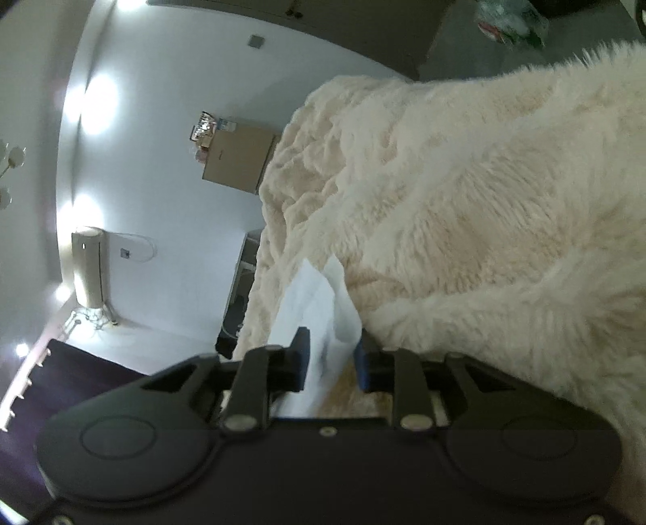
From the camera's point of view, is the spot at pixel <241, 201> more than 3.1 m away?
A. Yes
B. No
B
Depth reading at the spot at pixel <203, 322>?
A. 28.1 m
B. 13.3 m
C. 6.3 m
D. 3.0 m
D
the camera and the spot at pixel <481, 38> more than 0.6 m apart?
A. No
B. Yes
B
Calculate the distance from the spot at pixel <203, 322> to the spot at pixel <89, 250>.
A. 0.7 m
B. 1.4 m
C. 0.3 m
B
